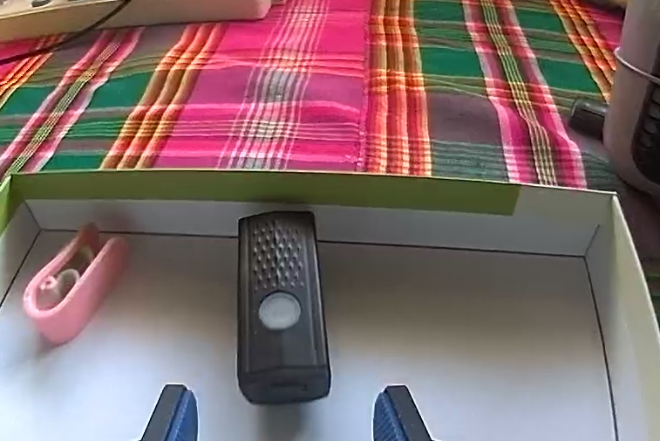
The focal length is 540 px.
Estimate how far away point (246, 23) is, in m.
0.340
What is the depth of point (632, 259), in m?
0.145
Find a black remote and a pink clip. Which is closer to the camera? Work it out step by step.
Black remote: at (282, 340), depth ≈ 15.5 cm
Pink clip: at (73, 284), depth ≈ 19.4 cm
Compare the depths: 15.5 < 19.4
Closer: black remote
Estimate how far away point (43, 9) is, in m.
0.366
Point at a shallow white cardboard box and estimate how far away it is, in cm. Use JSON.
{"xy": [500, 299], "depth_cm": 17.9}
